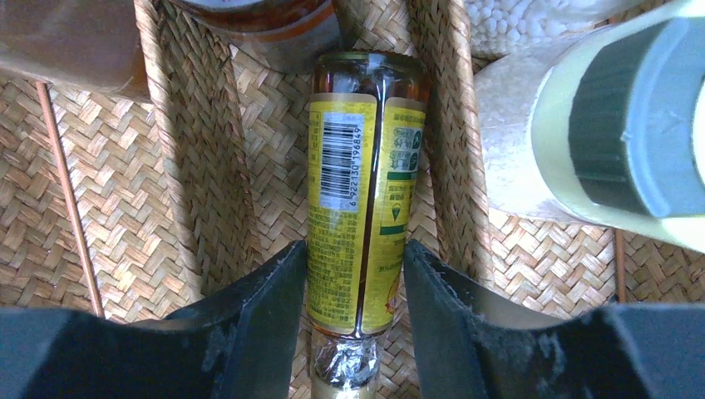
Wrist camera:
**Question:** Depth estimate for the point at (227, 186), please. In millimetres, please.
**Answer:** Somewhere near 139 mm.

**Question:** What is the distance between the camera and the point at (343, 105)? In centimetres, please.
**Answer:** The point at (343, 105) sits about 12 cm away.

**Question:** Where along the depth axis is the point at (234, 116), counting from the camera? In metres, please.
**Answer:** Its depth is about 0.16 m.

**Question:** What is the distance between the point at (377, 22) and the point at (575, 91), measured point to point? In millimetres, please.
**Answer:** It comes to 110 mm.

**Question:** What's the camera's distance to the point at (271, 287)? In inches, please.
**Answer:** Close to 4 in.

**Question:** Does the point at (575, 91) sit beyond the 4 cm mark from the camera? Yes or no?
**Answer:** yes

